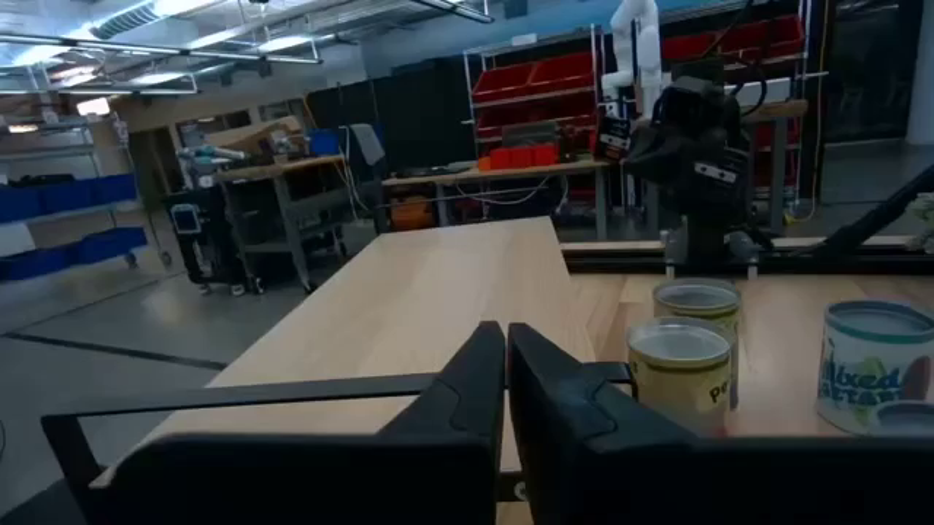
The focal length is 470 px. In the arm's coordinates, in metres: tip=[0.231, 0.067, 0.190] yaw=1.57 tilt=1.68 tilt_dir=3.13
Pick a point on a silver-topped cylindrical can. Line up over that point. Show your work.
Silver-topped cylindrical can: pixel (705, 299)
Going straight down, the gripper lands: below the picture
Offset right in the picture ~ 0.172 m
Offset up in the picture ~ 0.261 m
Picture right, in the arm's axes = (cos(yaw), sin(yaw)) = (cos(1.57), sin(1.57)) = (0.001, 1.000)
Picture up, in the arm's axes = (-sin(yaw), cos(yaw)) = (-1.000, 0.001)
Move = offset right * picture right + offset up * picture up = 0.172 * (0.001, 1.000) + 0.261 * (-1.000, 0.001) = (-0.261, 0.172) m
New position = tip + move = (0.231, 0.067) + (-0.261, 0.172) = (-0.030, 0.239) m
Distance to move = sqrt((-0.261)**2 + 0.172**2) = 0.313 m
Already lined up (within 0.02 m)? 0.313 >= 0.02, so no
